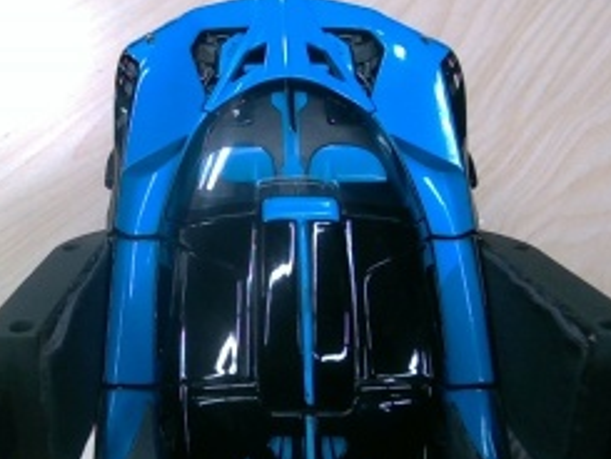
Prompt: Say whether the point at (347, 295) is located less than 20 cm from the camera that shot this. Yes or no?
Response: yes

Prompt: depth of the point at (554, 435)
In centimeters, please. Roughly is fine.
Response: It's about 7 cm away.

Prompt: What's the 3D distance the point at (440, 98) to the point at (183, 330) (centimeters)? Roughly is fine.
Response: roughly 6 cm

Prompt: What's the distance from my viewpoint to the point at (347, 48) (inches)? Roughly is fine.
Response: Around 4 in.

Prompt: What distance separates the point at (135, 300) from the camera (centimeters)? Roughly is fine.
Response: It's about 8 cm away.

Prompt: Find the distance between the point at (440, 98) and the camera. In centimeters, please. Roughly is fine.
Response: The camera is 9 cm from the point at (440, 98).

